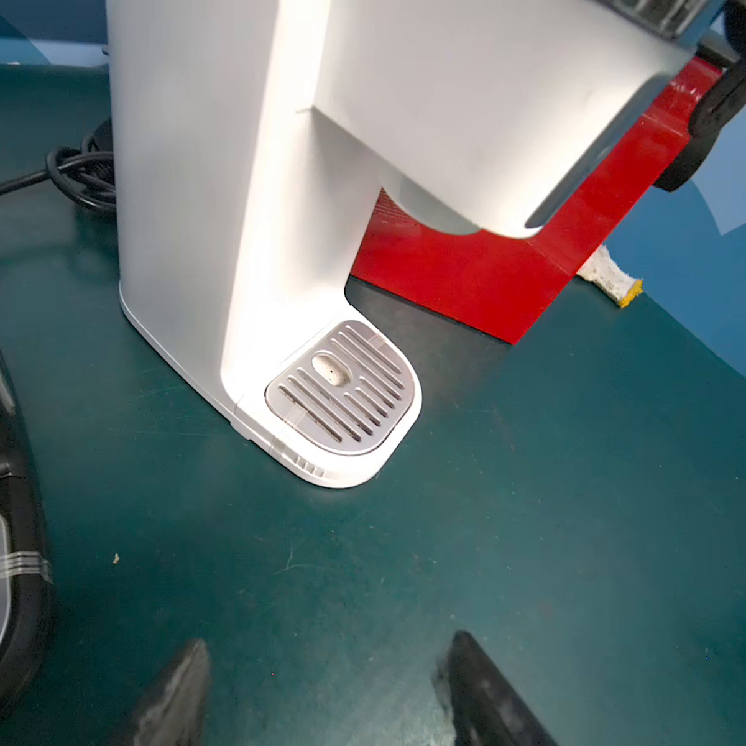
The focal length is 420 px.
Relative to my fingers, the white machine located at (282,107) is on my left.
Distance from the fingertips to the drip tray located at (344,390): 6 inches.
Measured along the approach axis, the fingertips are short of the white machine by 4 inches.
